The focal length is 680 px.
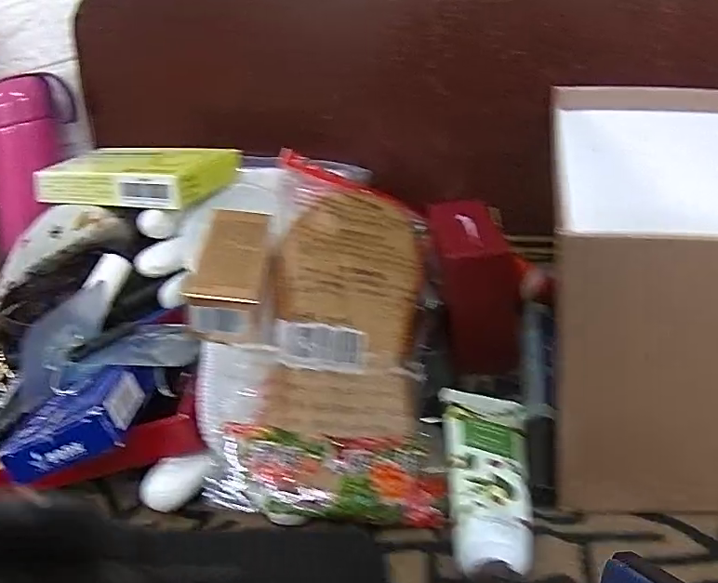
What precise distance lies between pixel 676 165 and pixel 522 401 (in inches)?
8.75

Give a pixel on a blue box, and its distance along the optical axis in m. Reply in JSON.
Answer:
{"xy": [73, 430], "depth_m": 0.250}

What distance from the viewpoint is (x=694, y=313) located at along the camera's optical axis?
0.20 m

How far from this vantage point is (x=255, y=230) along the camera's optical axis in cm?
34.2

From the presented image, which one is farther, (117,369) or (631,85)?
(631,85)

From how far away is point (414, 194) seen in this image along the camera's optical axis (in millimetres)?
501

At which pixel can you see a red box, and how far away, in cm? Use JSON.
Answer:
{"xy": [472, 263], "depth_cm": 33.4}

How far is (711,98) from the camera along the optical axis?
1.328 feet

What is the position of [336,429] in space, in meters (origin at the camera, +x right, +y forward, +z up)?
(-0.009, 0.263, -0.052)

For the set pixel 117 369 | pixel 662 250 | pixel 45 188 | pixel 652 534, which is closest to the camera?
pixel 662 250

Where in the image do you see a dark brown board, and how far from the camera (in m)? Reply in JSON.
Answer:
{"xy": [547, 40], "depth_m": 0.434}

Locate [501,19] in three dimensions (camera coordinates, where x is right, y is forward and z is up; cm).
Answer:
(9.3, 43.7, 18.6)

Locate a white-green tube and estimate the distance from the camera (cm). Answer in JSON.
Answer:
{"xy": [486, 472], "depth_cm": 25.6}

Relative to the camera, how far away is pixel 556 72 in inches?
17.35

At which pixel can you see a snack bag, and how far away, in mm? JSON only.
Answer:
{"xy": [338, 347], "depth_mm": 294}

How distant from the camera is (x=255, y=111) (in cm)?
50.7

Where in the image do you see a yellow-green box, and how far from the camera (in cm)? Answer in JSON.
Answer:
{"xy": [138, 175], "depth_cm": 38.5}

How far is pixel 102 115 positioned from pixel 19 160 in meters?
0.08

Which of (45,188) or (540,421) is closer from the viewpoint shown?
(540,421)

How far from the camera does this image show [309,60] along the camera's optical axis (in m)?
0.48

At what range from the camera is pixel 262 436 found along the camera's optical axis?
0.829 feet

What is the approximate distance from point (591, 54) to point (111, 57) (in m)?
0.36

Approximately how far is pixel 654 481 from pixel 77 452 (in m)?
0.23
